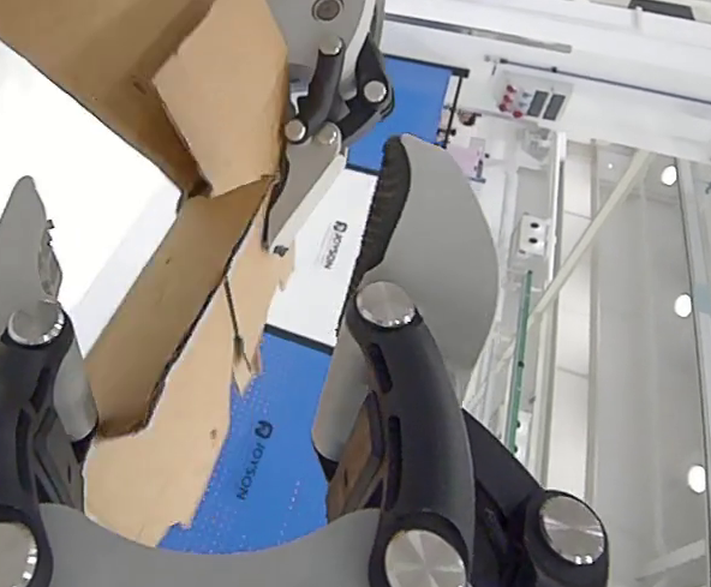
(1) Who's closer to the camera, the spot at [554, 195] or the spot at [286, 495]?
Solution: Looks like the spot at [286, 495].
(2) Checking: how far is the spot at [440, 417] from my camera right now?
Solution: Roughly 8 cm.
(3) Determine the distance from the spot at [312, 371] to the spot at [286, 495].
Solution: Best guess: 59 cm.
